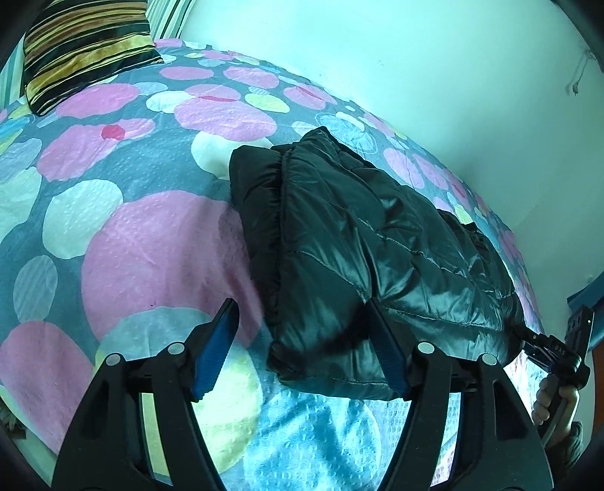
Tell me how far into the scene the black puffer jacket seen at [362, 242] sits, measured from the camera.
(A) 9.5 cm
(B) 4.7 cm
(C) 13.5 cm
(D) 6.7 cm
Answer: C
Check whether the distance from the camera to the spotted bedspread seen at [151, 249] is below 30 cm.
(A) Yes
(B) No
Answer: A
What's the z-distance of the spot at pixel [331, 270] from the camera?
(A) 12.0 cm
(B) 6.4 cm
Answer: A
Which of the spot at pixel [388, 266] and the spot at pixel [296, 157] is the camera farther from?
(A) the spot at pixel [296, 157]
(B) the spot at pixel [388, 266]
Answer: A
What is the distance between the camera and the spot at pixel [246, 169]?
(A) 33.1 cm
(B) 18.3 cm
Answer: B
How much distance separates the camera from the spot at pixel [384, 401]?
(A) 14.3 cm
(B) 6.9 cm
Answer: A
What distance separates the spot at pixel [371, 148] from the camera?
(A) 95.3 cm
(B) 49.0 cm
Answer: B
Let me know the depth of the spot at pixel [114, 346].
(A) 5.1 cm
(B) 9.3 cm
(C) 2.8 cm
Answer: B
